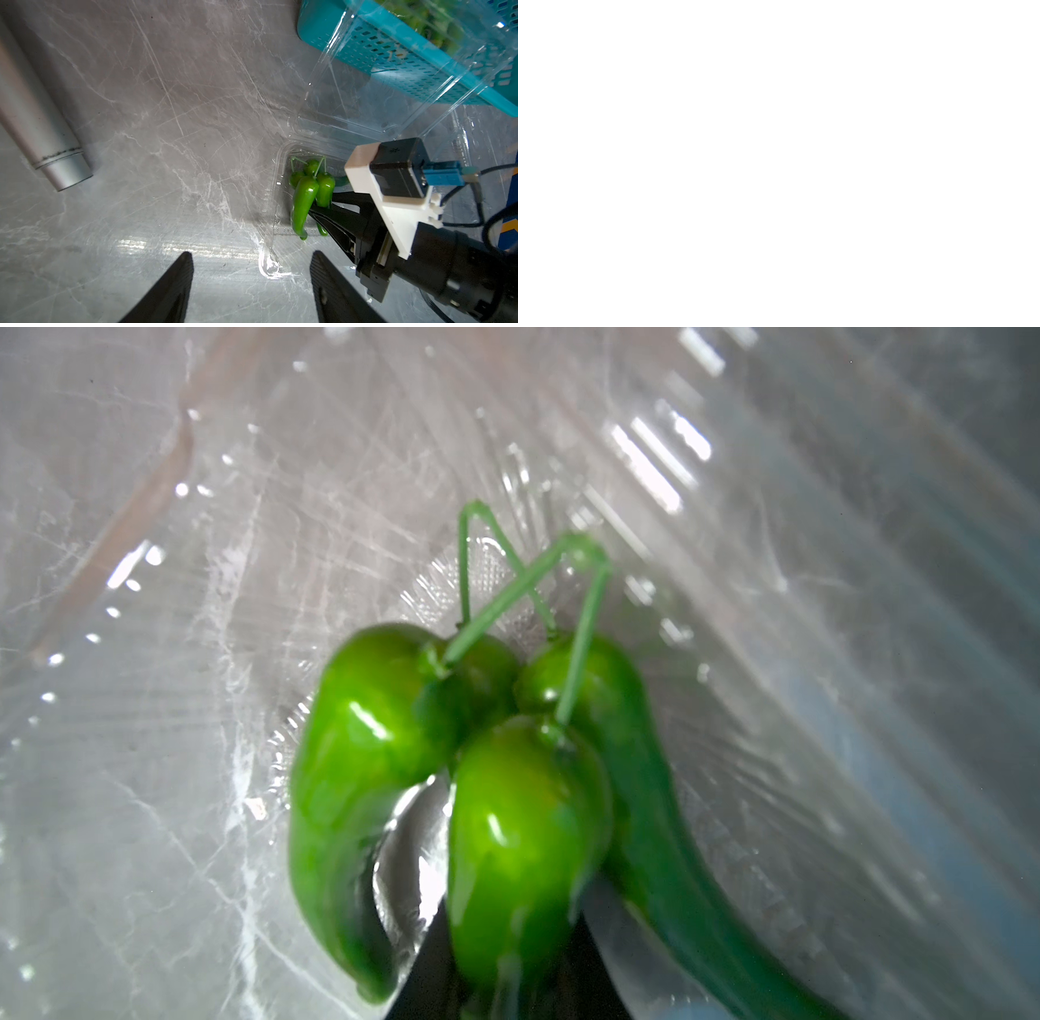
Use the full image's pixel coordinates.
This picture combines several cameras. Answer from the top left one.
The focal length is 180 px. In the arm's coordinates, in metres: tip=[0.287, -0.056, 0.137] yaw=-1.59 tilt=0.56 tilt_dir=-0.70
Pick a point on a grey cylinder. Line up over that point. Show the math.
Grey cylinder: at (42, 134)
Where the gripper would land: (214, 201)
Gap right in the picture ≈ -0.128 m
Gap up in the picture ≈ 0.067 m
Picture right, in the arm's axes = (cos(yaw), sin(yaw)) = (cos(-1.59), sin(-1.59)) = (-0.019, -1.000)
Picture up, in the arm's axes = (-sin(yaw), cos(yaw)) = (1.000, -0.019)
Move = gap right * picture right + gap up * picture up = -0.128 * (-0.019, -1.000) + 0.067 * (1.000, -0.019) = (0.069, 0.127) m
Goal = tip + move = (0.287, -0.056) + (0.069, 0.127) = (0.356, 0.071) m
Length of the move = sqrt(0.069^2 + 0.127^2) = 0.145 m
Lined up before moving (within 0.02 m)? 0.145 >= 0.02, so no
